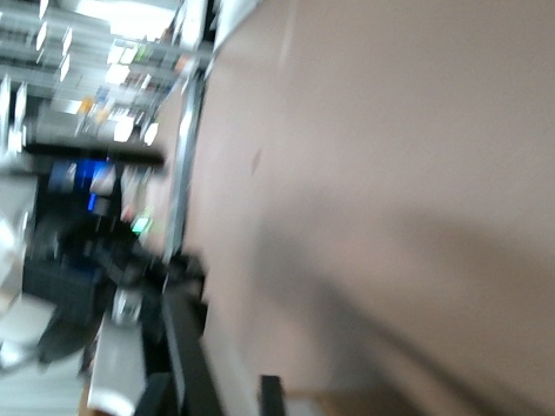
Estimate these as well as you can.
Question: From the camera's viewpoint, is the spot at column 78, row 336 closer in than the spot at column 202, row 212? Write 1 for yes and 0 for no.
Answer: 1

Question: distance from the spot at column 388, row 93 to the spot at column 234, row 7, in centimetres? Digits only.
Answer: 75.2

Question: Please report the distance between the lens and the spot at column 486, row 196. Use centimetres. Digits only.
Answer: 25.6

Question: Camera distance of the spot at column 234, row 7, in centimetres? Digits only.
Answer: 100.9

Question: checking depth order, the spot at column 41, row 182 or the spot at column 388, row 93 nearer the camera?
Answer: spot at column 41, row 182

Question: At what distance from the camera does the spot at column 422, row 215 appear, in centimetres? Digits only.
Answer: 30.6

Question: Estimate the real-world distance between the spot at column 78, row 336 and the spot at column 422, row 215. Use centimetres. Digits only.
Answer: 27.3

Question: How much is the distance from the spot at column 202, row 212 to the spot at column 486, row 196, in centimetres? Digits only.
Answer: 92.0

